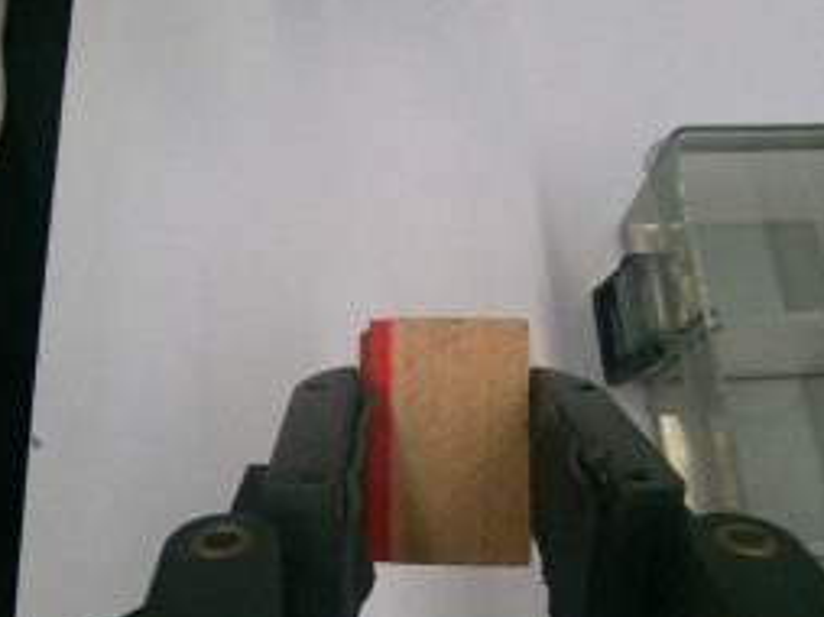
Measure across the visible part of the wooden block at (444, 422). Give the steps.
Real size ≈ 3.0 cm
Edges: (443, 319), (447, 562)
Apparent size = √((447 − 443)² + (562 − 319)²) = 243 px
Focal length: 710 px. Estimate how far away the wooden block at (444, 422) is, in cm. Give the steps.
Distance from the camera = focal length × real size ÷ apparent size = 710 × 3.0 ÷ 243 = 8.8 cm
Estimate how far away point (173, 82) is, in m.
0.217
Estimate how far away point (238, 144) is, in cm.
21.1
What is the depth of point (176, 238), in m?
0.201
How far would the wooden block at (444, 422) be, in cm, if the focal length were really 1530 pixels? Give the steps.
Distance from the camera = focal length × real size ÷ apparent size = 1530 × 3.0 ÷ 243 = 18.9 cm
